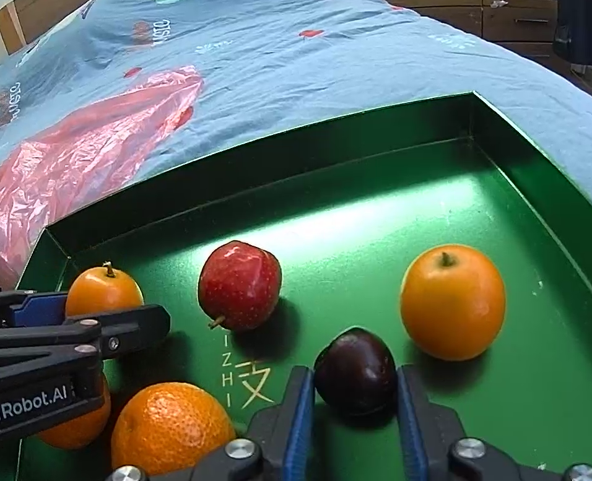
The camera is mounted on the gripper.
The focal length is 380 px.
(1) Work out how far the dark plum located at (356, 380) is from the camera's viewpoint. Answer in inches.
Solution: 4.2 in, roughly.
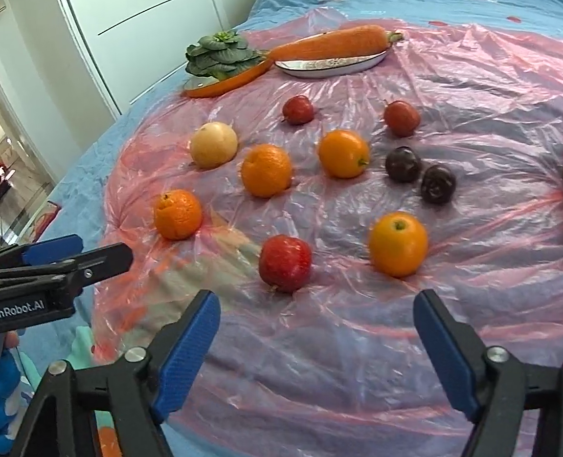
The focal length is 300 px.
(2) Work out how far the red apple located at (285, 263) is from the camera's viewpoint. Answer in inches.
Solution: 7.0 in, roughly.
